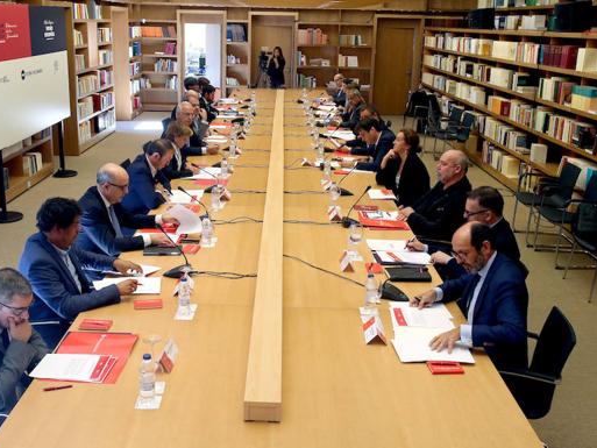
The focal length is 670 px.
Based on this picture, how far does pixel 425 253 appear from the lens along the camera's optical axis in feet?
13.3

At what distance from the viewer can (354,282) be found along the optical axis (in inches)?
141

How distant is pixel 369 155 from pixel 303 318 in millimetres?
4491

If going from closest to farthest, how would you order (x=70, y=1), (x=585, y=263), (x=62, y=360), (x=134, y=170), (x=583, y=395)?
1. (x=62, y=360)
2. (x=583, y=395)
3. (x=134, y=170)
4. (x=585, y=263)
5. (x=70, y=1)

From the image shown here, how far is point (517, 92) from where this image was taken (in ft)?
30.1

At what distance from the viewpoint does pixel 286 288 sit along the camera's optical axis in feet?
11.4

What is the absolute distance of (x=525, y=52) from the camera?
8973 millimetres

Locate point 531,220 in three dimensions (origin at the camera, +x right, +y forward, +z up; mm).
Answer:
(2614, 7641, 39)

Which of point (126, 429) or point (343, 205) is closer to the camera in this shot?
point (126, 429)

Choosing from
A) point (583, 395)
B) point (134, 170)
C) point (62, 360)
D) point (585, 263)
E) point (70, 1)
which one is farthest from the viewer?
point (70, 1)

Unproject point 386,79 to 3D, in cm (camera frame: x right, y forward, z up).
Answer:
(203, 1550, 332)

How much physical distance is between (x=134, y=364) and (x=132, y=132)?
10307mm

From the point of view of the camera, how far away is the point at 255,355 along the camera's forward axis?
2554mm

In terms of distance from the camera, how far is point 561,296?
18.3 ft

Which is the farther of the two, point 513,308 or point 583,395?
point 583,395

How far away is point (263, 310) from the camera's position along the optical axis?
116 inches

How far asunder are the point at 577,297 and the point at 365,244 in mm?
2375

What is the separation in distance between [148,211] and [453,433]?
123 inches

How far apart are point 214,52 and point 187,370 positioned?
13.7 m

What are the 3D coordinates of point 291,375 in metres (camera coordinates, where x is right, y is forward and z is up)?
(-0.03, 2.60, -0.59)

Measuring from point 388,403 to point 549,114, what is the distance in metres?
6.62

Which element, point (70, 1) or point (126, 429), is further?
point (70, 1)

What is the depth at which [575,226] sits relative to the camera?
19.2 feet
